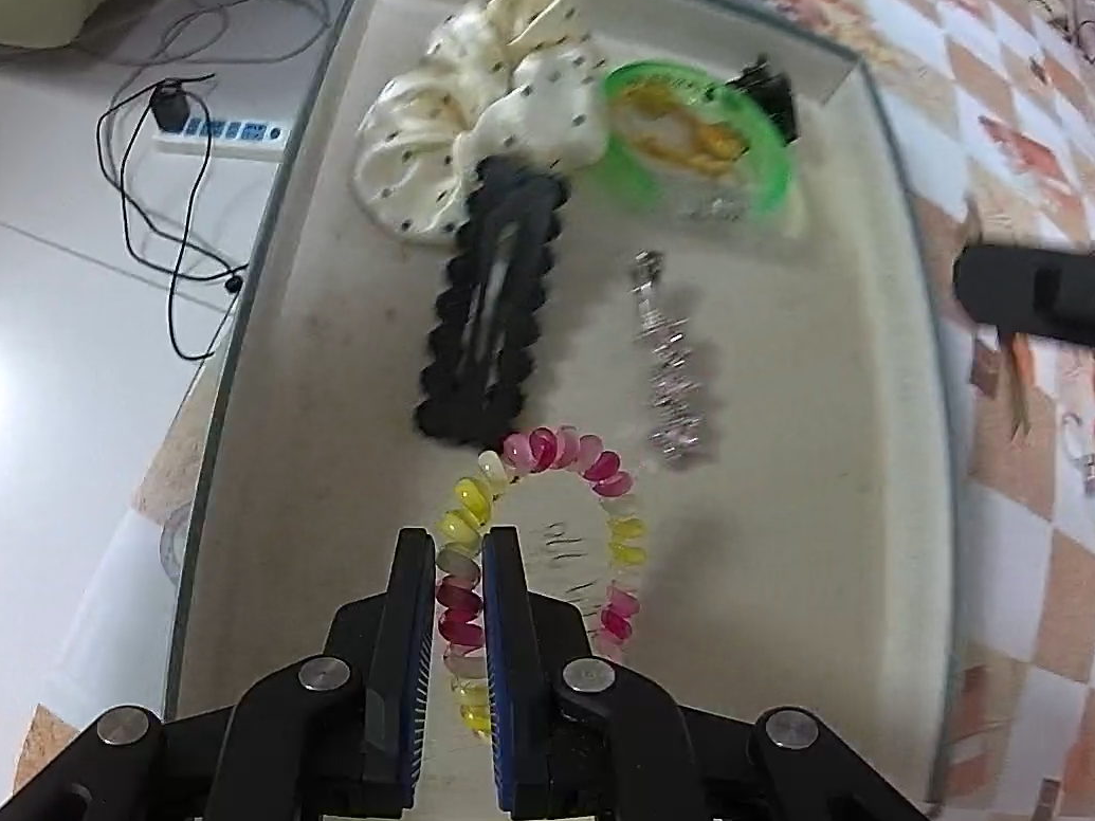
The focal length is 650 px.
**If the robot clears objects from left to right in the image, which does it pick first, the small silver charm at (673,437) or the black scalloped hair clip at (485,331)? Answer in JSON.**
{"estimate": "the black scalloped hair clip"}

**Would a left-to-right scan of this photo reach the small silver charm at (673,437) before the black scalloped hair clip at (485,331)? Answer in JSON.**
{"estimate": "no"}

**If the white jewelry tray at (802,546) were slid straight up to the top edge of the photo, would it still be in the right half? Answer in JSON.**
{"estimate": "yes"}

